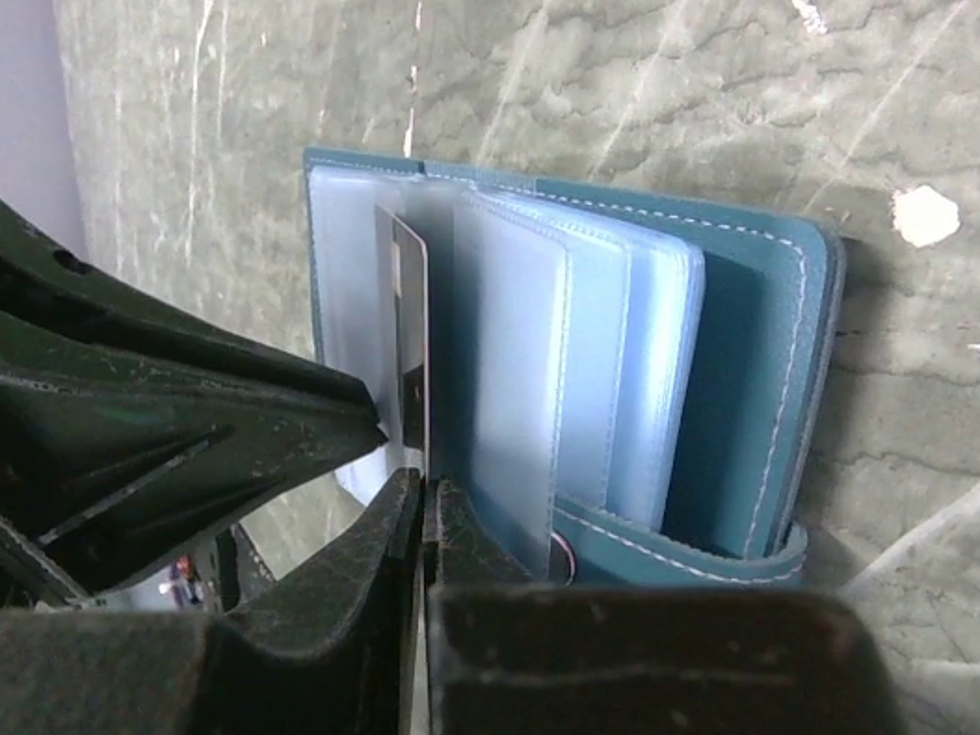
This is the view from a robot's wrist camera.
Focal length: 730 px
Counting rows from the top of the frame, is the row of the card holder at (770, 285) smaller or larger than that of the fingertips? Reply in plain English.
The row number is smaller for the card holder at (770, 285).
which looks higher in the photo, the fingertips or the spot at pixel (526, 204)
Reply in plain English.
The spot at pixel (526, 204) is higher in the photo.
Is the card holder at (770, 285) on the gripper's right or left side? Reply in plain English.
I'd say right.
